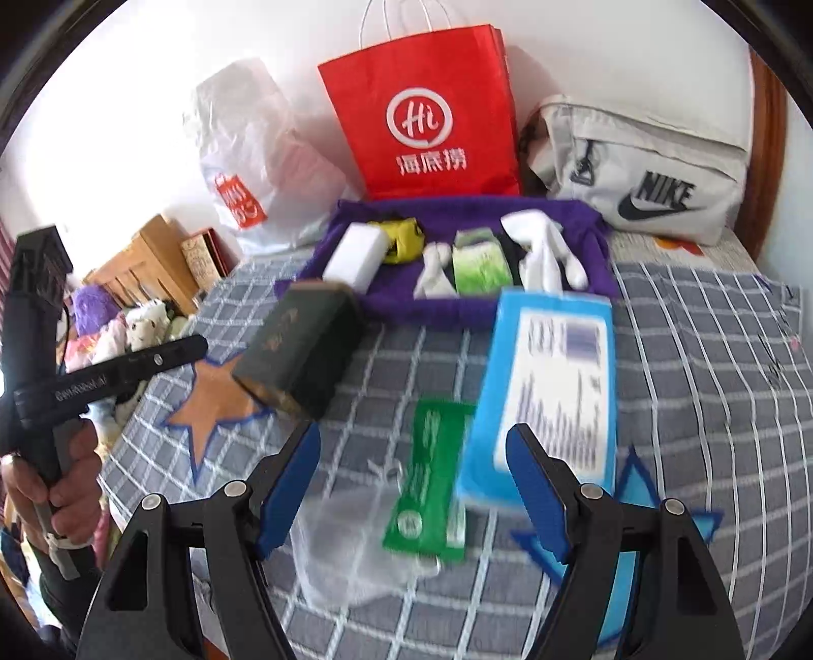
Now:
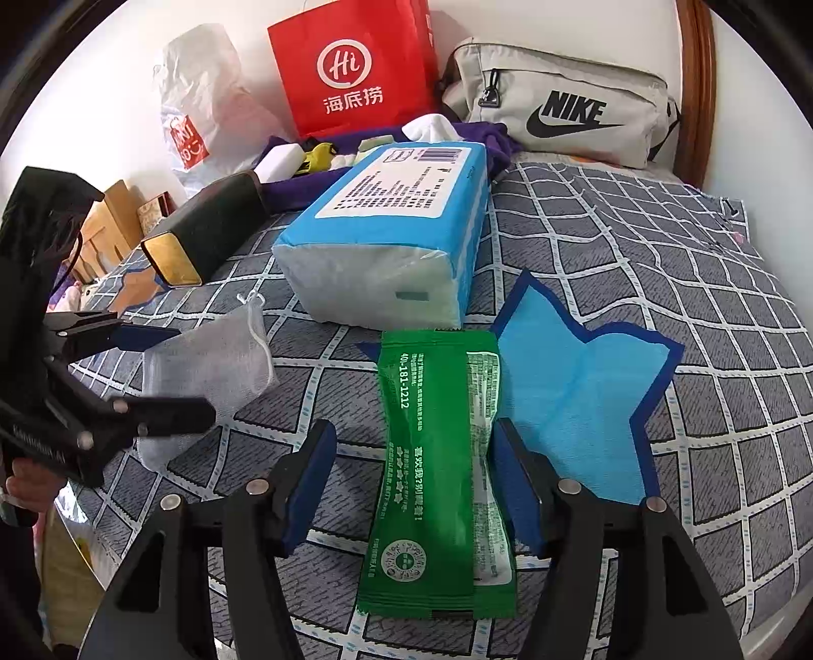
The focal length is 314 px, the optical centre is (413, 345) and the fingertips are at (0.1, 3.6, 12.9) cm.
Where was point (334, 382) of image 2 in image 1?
[497, 572]
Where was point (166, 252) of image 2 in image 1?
[268, 390]
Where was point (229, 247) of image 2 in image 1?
[334, 372]
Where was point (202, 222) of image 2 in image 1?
[309, 364]
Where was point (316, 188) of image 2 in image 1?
[422, 313]
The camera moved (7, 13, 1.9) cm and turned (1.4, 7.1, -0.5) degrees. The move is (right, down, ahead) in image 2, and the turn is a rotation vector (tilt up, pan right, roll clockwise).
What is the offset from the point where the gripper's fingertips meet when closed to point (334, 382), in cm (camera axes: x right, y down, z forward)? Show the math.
Same point in image 1: (497, 572)
Lens distortion: too large to triangulate
Depth by eye ≈ 14.2 cm
Right of the camera = (x − centre x) × depth ÷ focal length = (334 − 413) × 14.2 ÷ 314 = -3.6 cm
Down from the camera = (y − centre y) × depth ÷ focal length = (382 − 345) × 14.2 ÷ 314 = 1.7 cm
Offset = (right, down, depth) − fingertips = (-3.6, 1.7, 14.2) − (0.1, 3.6, 12.9) = (-3.7, -1.9, 1.3) cm
Between the fingers? no
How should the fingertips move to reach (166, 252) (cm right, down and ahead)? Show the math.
Same point in image 1: (268, 390)
Lens distortion: too large to triangulate
Depth by eye ≈ 20.6 cm
Right of the camera ≈ -22.1 cm
Down from the camera ≈ -8.4 cm
Offset = (right, down, depth) − fingertips = (-22.1, -8.4, 20.6) − (0.1, 3.6, 12.9) = (-22.2, -12.0, 7.7) cm
Between the fingers? no
